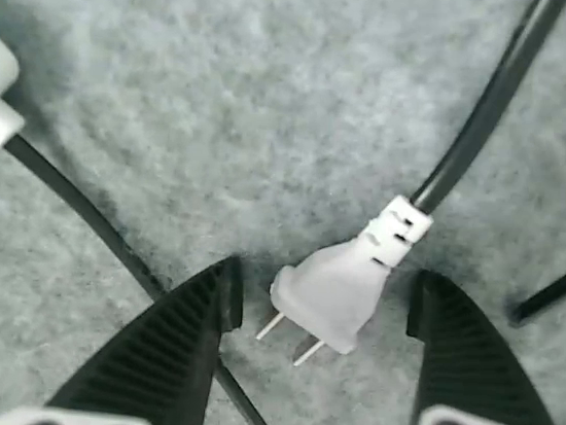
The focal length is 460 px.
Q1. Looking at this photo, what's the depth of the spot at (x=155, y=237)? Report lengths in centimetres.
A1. Maybe 12.6 cm.

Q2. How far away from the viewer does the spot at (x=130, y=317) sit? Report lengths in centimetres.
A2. 14.3 cm or so.

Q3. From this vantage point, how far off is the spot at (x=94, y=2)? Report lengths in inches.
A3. I'd say 3.8 in.

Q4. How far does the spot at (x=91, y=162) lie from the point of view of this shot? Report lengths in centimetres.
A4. It's roughly 11.6 cm from the lens.

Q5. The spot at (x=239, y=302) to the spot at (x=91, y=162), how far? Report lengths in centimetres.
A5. Somewhere around 5.2 cm.

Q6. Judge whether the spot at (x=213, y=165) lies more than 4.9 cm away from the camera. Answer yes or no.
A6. Yes.

